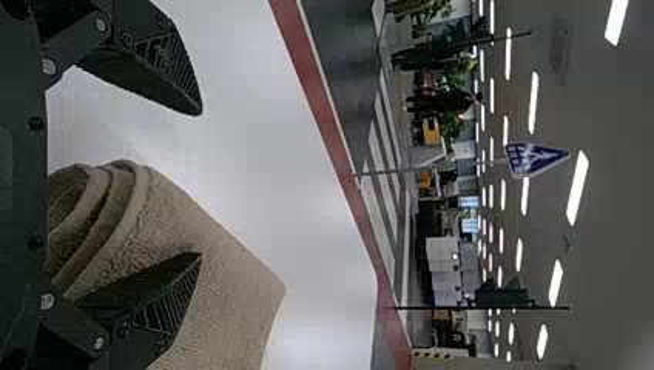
> How far into the scene is the surface at x=552, y=281, counting from the camera?
a) 17 feet b) 9 feet
a) 17 feet
> Which of the surface at x=357, y=215 and the towel near x=222, y=284 is the camera farther from?
a) the surface at x=357, y=215 b) the towel near x=222, y=284
a) the surface at x=357, y=215
> How far off is the surface at x=495, y=28 from whoever took this picture?
a) 26 feet b) 45 feet c) 79 feet d) 15 feet
a) 26 feet
> ok so the surface at x=465, y=287 and the surface at x=603, y=34, which one is further away from the camera in this shot
a) the surface at x=465, y=287 b) the surface at x=603, y=34
a) the surface at x=465, y=287
> So how far away from us is the surface at x=397, y=295 in this picture?
a) 9 feet b) 17 feet
b) 17 feet
> how far the surface at x=552, y=281 from the surface at x=357, y=215
a) 24 feet b) 6 feet c) 12 feet d) 3 feet
c) 12 feet
